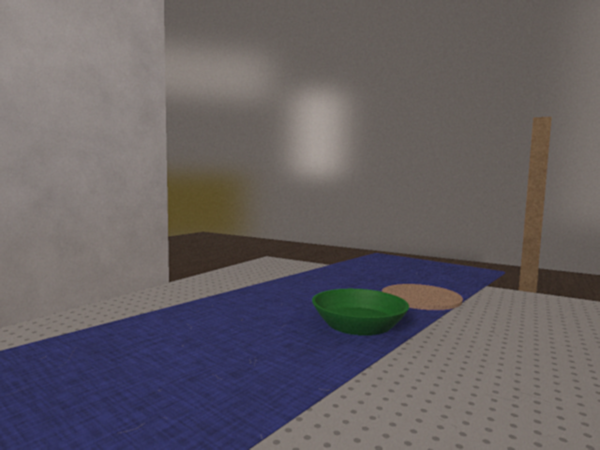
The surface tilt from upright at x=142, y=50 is 0 deg.
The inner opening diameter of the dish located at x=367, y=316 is 0.082 metres.
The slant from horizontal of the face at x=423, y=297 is 0 deg.
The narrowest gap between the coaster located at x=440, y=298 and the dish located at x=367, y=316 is 0.037 metres.
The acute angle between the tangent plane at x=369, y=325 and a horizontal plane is 55 deg.
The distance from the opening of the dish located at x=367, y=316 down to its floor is 0.016 metres.
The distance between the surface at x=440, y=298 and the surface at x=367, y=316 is 0.112 metres.
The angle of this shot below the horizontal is 6 deg.
